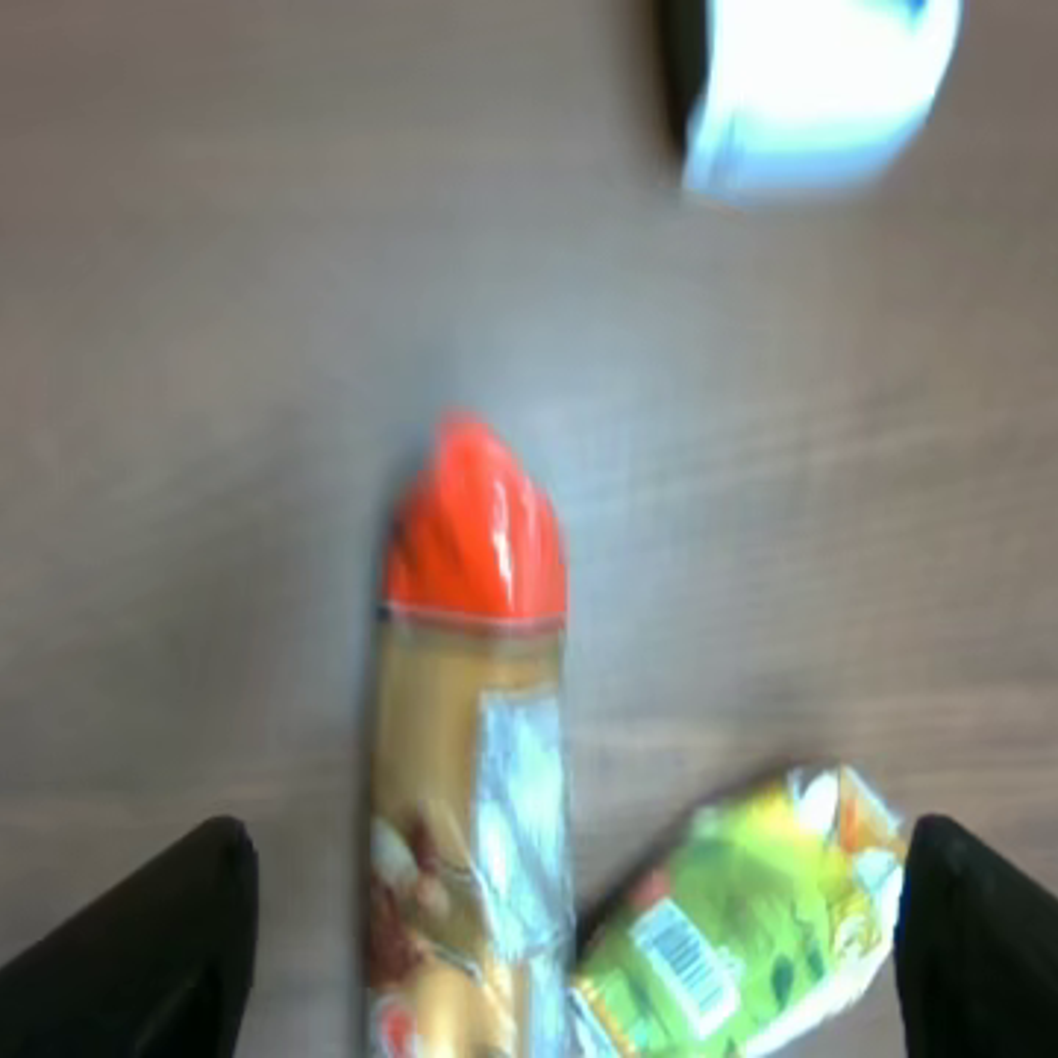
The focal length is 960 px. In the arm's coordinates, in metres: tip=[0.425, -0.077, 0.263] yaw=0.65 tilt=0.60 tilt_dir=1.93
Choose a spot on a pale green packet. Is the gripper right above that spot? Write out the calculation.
Pale green packet: at (739, 950)
Spot straight below the gripper: (426, 709)
Error right in the picture ≈ 0.107 m
Error up in the picture ≈ -0.082 m
Picture right, in the arm's axes = (cos(yaw), sin(yaw)) = (cos(0.65), sin(0.65)) = (0.796, 0.605)
Picture up, in the arm's axes = (-sin(yaw), cos(yaw)) = (-0.605, 0.796)
Move = error right × picture right + error up × picture up = 0.107 × (0.796, 0.605) + (-0.082) × (-0.605, 0.796) = (0.135, -0.001) m
Target = tip + move = (0.425, -0.077) + (0.135, -0.001) = (0.560, -0.078) m
Distance to move = √(0.135² + (-0.001)²) = 0.135 m
Lined up (within 0.02 m)? 0.135 ≥ 0.02, so no
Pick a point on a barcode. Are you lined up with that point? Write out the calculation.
Barcode: at (680, 953)
Spot straight below the gripper: (426, 709)
Error right in the picture ≈ 0.087 m
Error up in the picture ≈ -0.082 m
Picture right, in the arm's axes = (cos(yaw), sin(yaw)) = (cos(0.65), sin(0.65)) = (0.796, 0.605)
Picture up, in the arm's axes = (-sin(yaw), cos(yaw)) = (-0.605, 0.796)
Move = error right × picture right + error up × picture up = 0.087 × (0.796, 0.605) + (-0.082) × (-0.605, 0.796) = (0.119, -0.013) m
Target = tip + move = (0.425, -0.077) + (0.119, -0.013) = (0.544, -0.090) m
Distance to move = √(0.119² + (-0.013)²) = 0.120 m
Lined up (within 0.02 m)? 0.120 ≥ 0.02, so no
